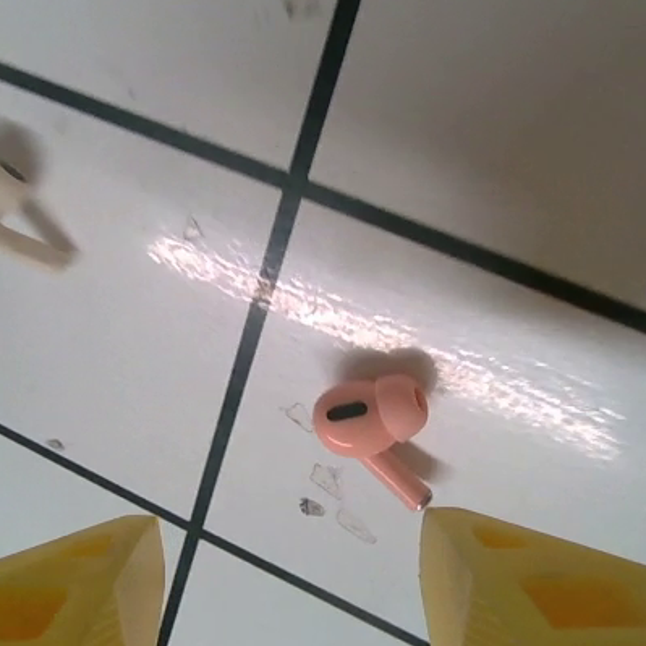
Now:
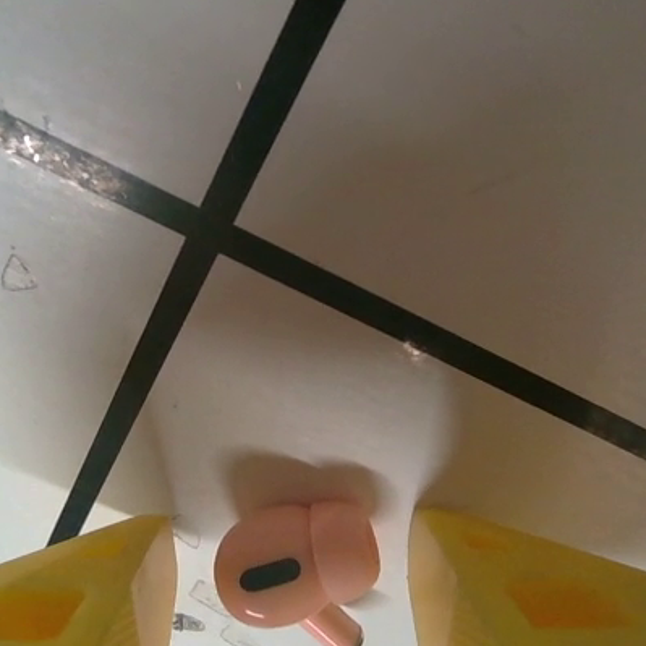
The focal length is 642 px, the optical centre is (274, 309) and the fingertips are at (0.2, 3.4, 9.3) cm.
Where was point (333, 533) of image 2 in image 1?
[390, 388]
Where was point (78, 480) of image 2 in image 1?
[229, 383]
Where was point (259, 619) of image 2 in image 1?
[345, 448]
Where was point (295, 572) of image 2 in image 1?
[363, 410]
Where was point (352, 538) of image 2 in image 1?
[403, 391]
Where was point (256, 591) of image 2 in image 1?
[337, 421]
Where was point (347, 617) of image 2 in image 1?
[416, 480]
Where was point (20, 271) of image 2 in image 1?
[193, 227]
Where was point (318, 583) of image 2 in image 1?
[379, 418]
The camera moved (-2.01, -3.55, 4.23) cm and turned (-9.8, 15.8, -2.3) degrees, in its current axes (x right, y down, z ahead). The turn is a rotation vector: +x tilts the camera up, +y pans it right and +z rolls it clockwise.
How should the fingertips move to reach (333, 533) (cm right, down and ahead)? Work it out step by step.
Match in image 1: (390, 388)
Lens distortion: small
With the camera's turn undone = (390, 388) rotated by (9.8, -15.8, 2.3) degrees = (210, 278)
Disparity in y = 278 − 533 = -255 px
Pixels from centre = 278 − 309 = -31 px
Depth = (focal length × move down − pixels from centre × move ahead) / disparity = (642 × (-3.55) − (-31) × 4.23) / (-255) = (-2279.1 − (-131.13)) / (-255) = -2147.97 / (-255) = 8.4 cm
Right of the camera = (x − centre x) × depth / focal length = (333 − 274) × 8.4 / 642 = 0.8 cm
Down from the camera = (y − centre y) × depth / focal length = (533 − 309) × 8.4 / 642 = 2.9 cm
Offset = (right, down, depth) − fingertips = (0.8, 2.9, 8.4) − (0.2, 3.4, 9.3) = (0.6, -0.5, -0.9) cm
Would the fingertips close on that exact spot? yes
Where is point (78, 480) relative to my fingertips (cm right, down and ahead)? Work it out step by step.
Match in image 1: (229, 383)
Lens distortion: small
With the camera's turn undone = (229, 383) rotated by (9.8, -15.8, 2.3) degrees = (42, 268)
Disparity in y = 268 − 480 = -212 px
Pixels from centre = 268 − 309 = -41 px
Depth = (focal length × move down − pixels from centre × move ahead) / disparity = (642 × (-3.55) − (-41) × 4.23) / (-212) = (-2279.1 − (-173.43)) / (-212) = -2105.67 / (-212) = 9.9 cm
Right of the camera = (x − centre x) × depth / focal length = (78 − 274) × 9.9 / 642 = -3.0 cm
Down from the camera = (y − centre y) × depth / focal length = (480 − 309) × 9.9 / 642 = 2.6 cm
Offset = (right, down, depth) − fingertips = (-3.0, 2.6, 9.9) − (0.2, 3.4, 9.3) = (-3.2, -0.8, 0.6) cm
Would the fingertips close on that exact spot? maybe
